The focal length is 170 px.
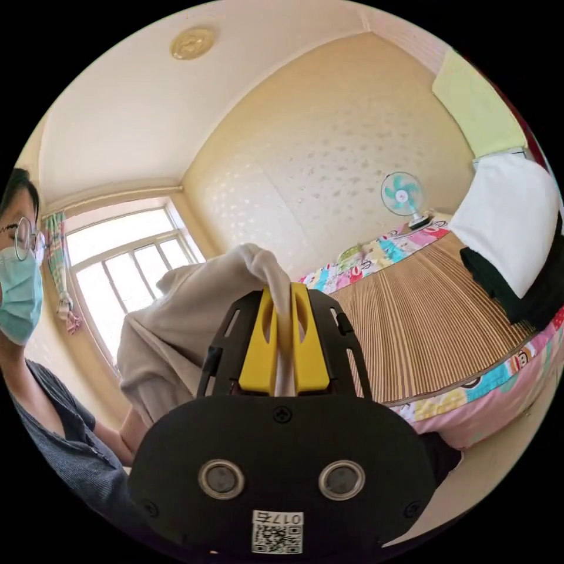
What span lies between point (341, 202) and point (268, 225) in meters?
1.039

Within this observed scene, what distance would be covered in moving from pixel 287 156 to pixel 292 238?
41.68 inches

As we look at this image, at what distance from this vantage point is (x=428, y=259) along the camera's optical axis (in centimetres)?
72.8

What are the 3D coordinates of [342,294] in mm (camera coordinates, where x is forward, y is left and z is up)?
(1148, -426, -44)

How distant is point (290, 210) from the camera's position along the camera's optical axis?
1.972 m

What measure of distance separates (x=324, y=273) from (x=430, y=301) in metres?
1.348

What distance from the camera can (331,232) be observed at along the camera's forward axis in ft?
6.184

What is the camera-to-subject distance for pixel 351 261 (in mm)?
1541

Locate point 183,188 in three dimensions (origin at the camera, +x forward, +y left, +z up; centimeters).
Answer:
(256.7, 197.6, 196.2)

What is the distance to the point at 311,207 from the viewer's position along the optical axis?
1845 millimetres

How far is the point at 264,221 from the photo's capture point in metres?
2.215

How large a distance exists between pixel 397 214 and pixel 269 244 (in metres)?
1.691

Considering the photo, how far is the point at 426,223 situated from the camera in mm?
1068

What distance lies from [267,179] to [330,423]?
236.2cm

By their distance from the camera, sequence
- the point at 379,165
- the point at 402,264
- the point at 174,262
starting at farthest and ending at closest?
the point at 174,262, the point at 379,165, the point at 402,264

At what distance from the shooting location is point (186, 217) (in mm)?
2674

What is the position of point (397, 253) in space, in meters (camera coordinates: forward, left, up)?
(1.081, -0.875, 0.264)

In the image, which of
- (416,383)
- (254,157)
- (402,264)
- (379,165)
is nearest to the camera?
(416,383)

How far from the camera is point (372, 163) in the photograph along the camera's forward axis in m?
1.290

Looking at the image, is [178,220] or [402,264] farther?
[178,220]

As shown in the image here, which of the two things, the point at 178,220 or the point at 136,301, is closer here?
the point at 136,301

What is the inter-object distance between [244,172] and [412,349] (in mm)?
2574

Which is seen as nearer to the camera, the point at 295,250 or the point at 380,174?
the point at 380,174
